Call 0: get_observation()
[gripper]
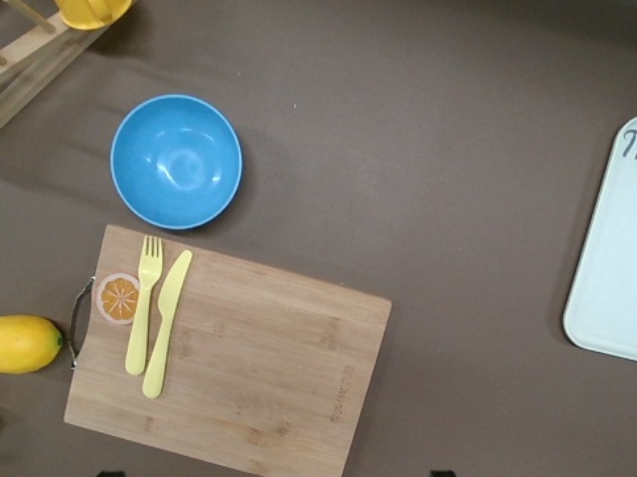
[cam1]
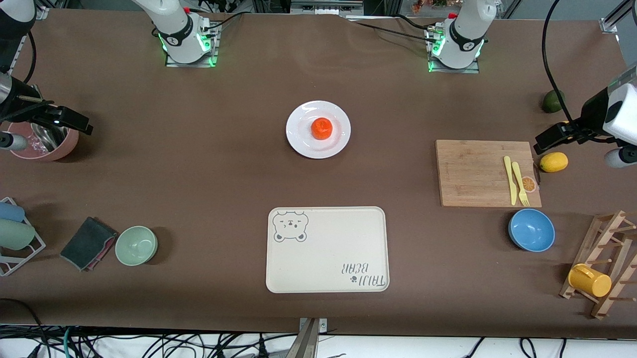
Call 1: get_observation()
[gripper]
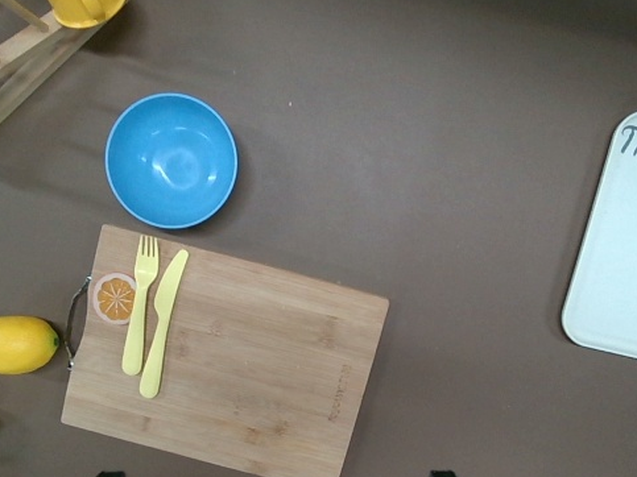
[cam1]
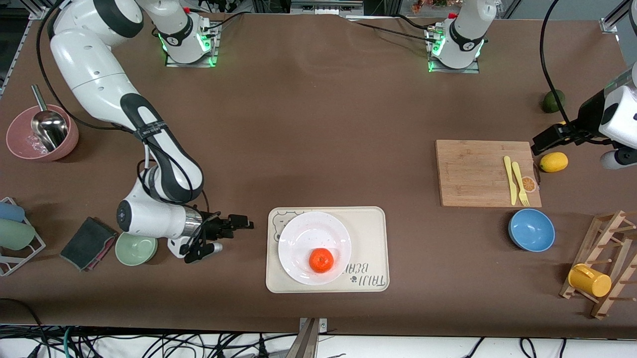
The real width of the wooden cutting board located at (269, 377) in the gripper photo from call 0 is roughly 325 mm.
